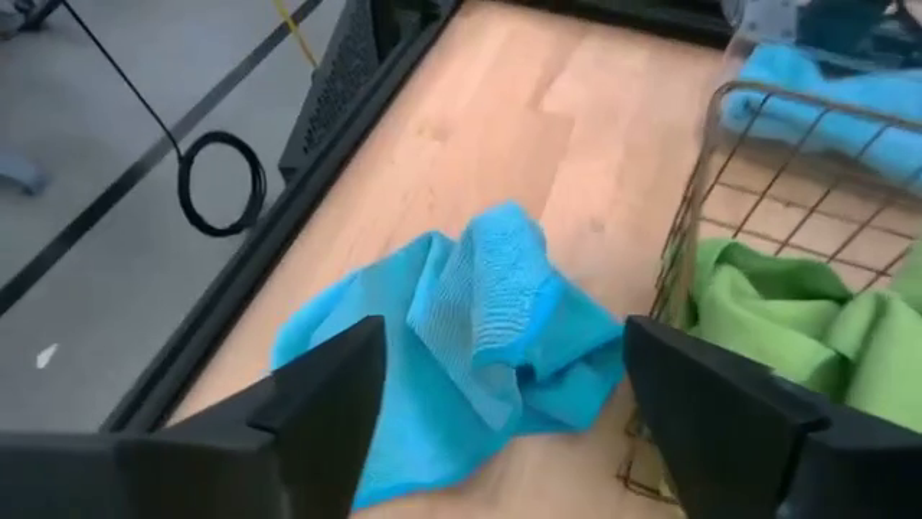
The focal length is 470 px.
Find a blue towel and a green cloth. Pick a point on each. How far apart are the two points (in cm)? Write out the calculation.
Blue towel: at (507, 368), depth ≈ 23.6 cm
Green cloth: at (775, 309), depth ≈ 23.1 cm
Difference across the image ≈ 13.7 cm
Depth difference = 23.6 - 23.1 = 0.5 cm
Total distance = √(difference across the image² + depth difference²) = √(13.7² + 0.5²) = 13.7 cm
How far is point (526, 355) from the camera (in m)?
0.243
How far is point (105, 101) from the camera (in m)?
1.789
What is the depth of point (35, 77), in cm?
187.1
